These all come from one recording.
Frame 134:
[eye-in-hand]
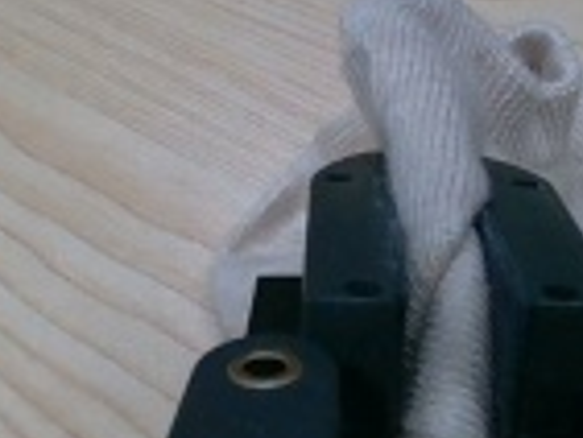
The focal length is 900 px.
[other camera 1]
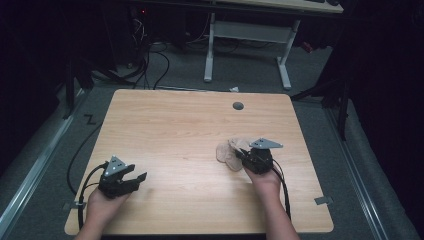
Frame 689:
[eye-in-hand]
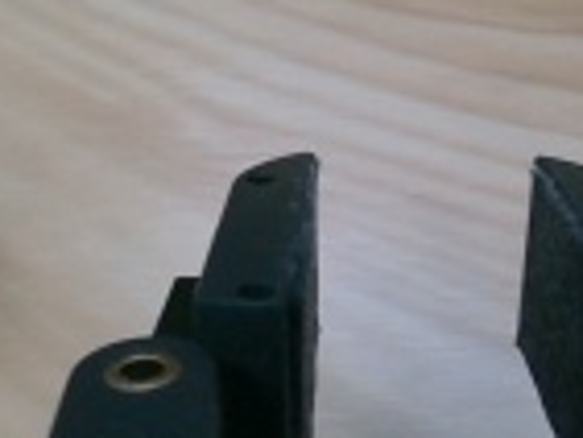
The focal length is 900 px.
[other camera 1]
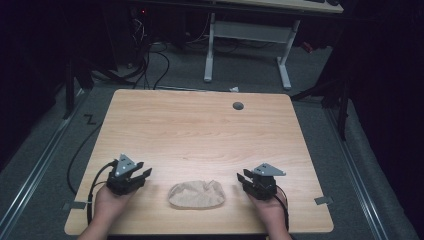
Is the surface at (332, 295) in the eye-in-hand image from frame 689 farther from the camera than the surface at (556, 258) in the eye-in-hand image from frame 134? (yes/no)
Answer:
yes
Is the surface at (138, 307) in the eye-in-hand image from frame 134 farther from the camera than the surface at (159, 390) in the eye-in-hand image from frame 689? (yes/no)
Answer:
yes
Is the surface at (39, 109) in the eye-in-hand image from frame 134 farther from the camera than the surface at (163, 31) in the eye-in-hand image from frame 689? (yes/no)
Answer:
yes
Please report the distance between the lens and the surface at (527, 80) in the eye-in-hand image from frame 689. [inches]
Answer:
approximately 6.5 in
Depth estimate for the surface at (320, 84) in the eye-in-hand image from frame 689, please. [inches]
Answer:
approximately 6.7 in
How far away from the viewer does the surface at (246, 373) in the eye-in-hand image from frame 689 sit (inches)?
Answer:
approximately 3.0 in
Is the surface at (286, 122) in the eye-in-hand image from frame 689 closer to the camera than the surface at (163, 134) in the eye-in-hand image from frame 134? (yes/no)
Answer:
yes
